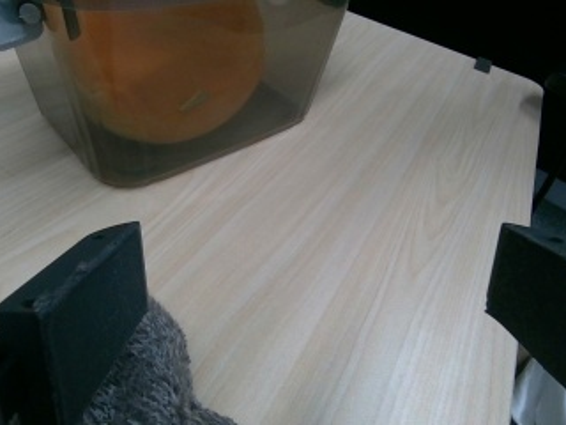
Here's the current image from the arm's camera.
From where the camera is, is the spot at (220,365) the more distant one compared to the spot at (30,186)? (yes/no) Answer: no
Where along the depth axis is the spot at (432,174), counting from the camera (centimeters)? A rough figure will do. Don't use digits. Answer: thirty-three centimetres
does the spot at (214,280) sit closer to the lens than the spot at (321,388) does
(yes/no) Answer: no
How far away does the spot at (218,307) sit from the point where this was shot (centimeters)? A rough figure will do. Don't use digits. Answer: twenty-one centimetres
The spot at (147,39): more than 40 centimetres from the lens or not? (yes/no) Answer: no
